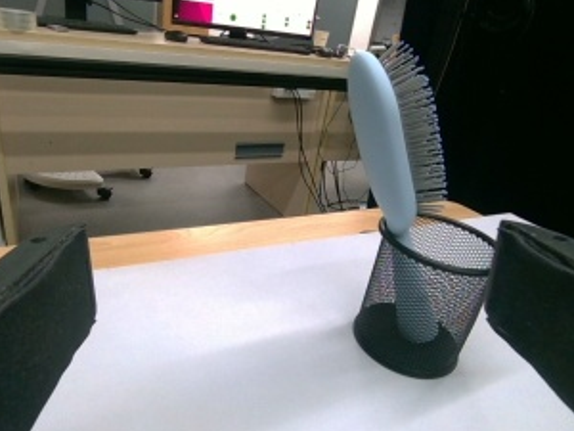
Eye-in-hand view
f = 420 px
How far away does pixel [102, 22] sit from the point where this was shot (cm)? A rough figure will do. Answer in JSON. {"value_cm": 155}
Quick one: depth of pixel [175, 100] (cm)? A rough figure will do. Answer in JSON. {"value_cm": 137}
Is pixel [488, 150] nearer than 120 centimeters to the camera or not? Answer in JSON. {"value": false}
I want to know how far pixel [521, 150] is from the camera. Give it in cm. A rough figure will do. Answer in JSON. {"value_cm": 145}
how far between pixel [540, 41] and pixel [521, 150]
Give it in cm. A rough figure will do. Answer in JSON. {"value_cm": 34}
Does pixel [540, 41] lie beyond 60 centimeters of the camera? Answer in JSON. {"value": true}
